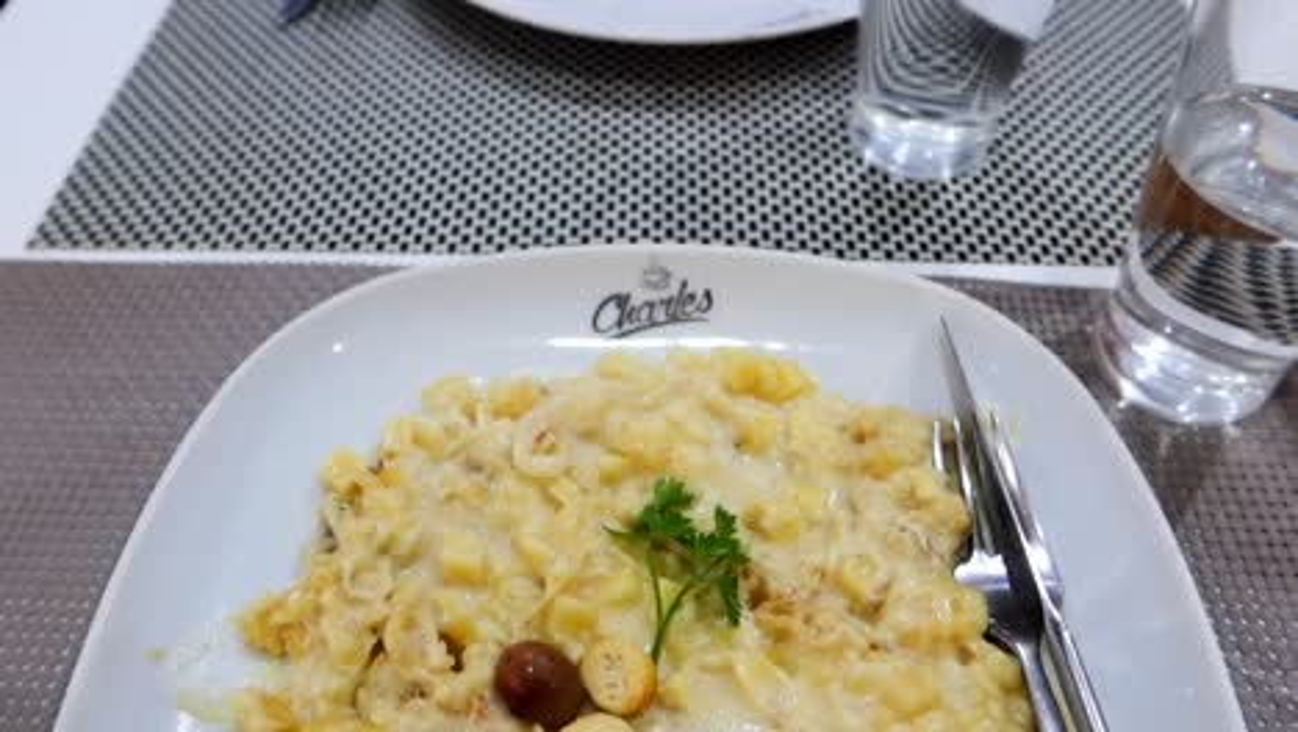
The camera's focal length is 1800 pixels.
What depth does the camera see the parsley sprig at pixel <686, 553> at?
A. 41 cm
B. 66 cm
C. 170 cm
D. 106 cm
A.
